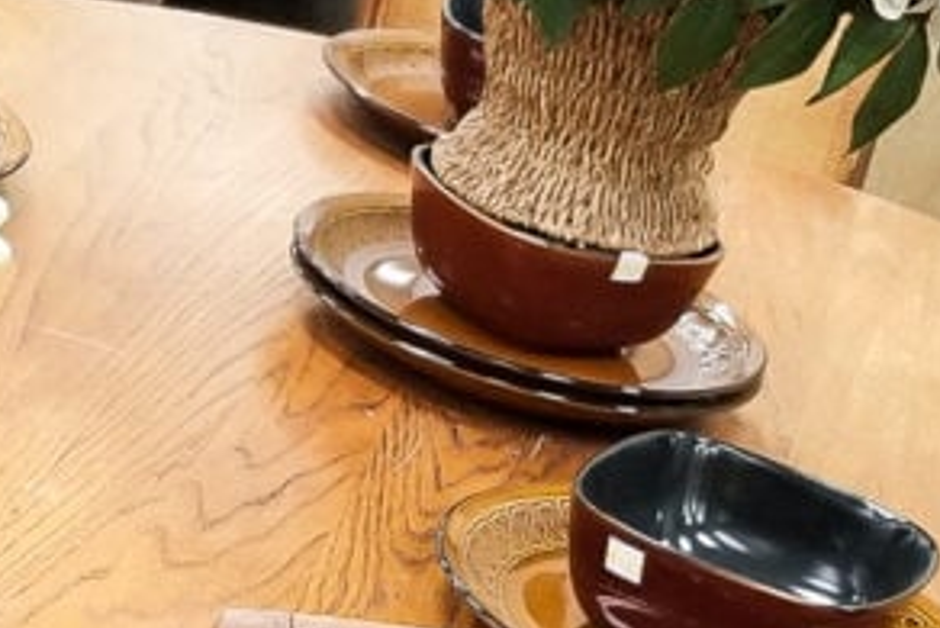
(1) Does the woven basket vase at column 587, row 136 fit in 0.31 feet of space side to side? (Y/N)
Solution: N
